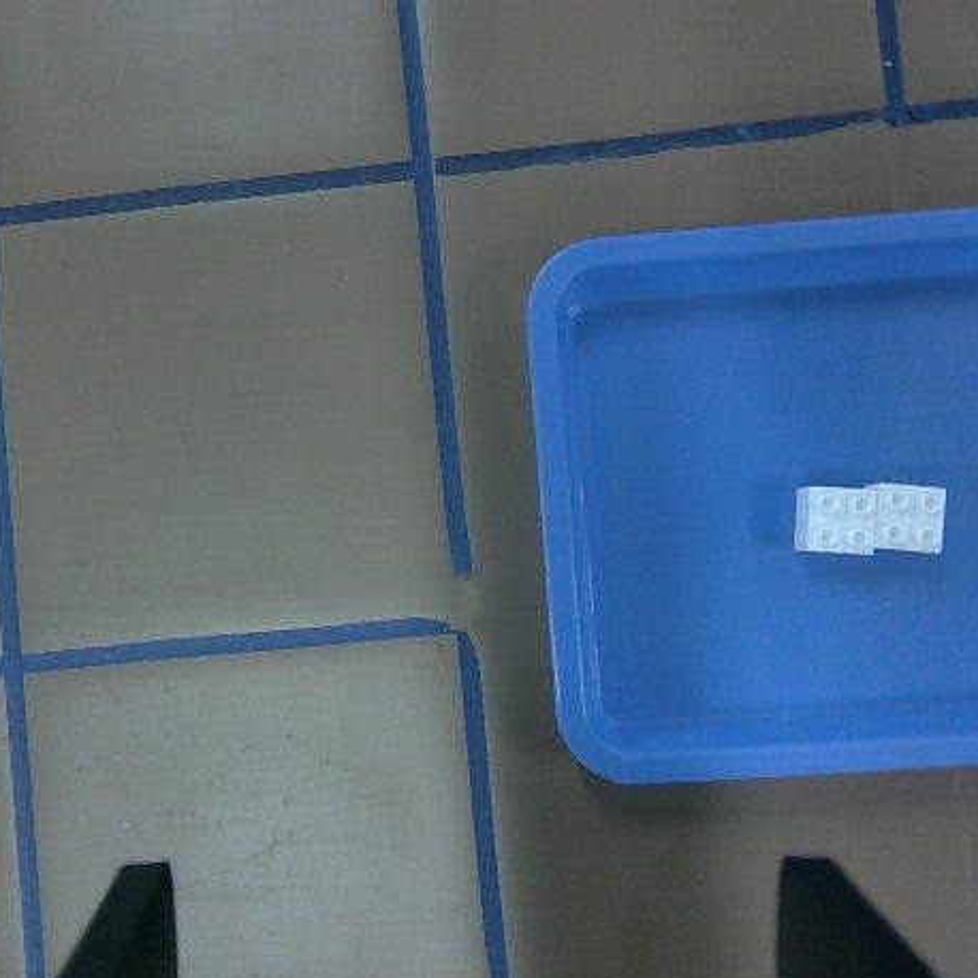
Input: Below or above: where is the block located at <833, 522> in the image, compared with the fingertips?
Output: Above
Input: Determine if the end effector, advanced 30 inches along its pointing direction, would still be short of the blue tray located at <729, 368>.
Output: Nope
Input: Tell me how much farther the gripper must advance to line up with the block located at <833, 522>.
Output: 12.9 inches
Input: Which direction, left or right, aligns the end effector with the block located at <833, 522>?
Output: Right
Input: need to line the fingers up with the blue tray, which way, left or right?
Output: Right
